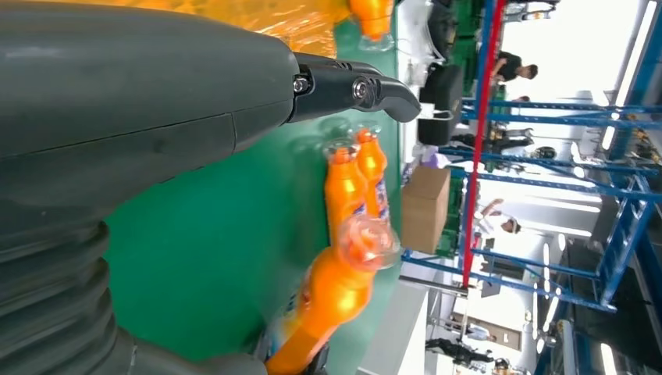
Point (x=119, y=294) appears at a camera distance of 291 millimeters.
